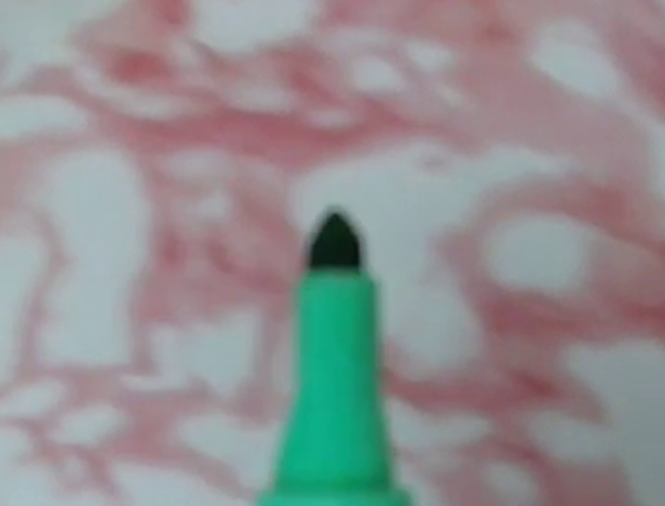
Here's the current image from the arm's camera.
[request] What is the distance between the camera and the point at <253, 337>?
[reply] 230 mm.
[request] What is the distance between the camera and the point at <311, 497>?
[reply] 68 mm.
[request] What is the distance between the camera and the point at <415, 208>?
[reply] 240 mm.
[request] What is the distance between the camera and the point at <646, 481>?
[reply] 194 mm.
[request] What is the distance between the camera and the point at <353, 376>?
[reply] 74 mm.
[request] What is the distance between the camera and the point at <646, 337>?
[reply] 211 mm.
